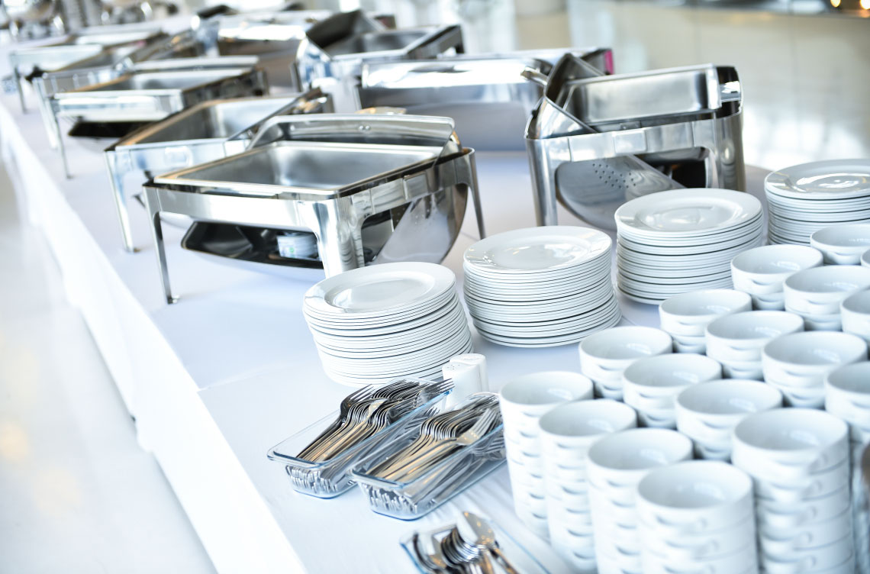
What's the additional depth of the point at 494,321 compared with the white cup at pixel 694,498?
Around 0.68 m

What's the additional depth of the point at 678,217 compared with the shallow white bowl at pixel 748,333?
Around 0.55 m

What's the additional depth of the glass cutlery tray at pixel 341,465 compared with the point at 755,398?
Around 0.28 m

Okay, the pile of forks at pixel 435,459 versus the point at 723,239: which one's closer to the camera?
The pile of forks at pixel 435,459

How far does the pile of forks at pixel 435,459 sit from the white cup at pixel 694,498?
Around 0.40 m

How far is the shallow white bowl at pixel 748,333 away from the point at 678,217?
Around 0.57 m

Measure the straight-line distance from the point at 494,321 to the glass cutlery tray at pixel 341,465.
Around 0.41 m

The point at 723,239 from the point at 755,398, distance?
Around 0.60 m

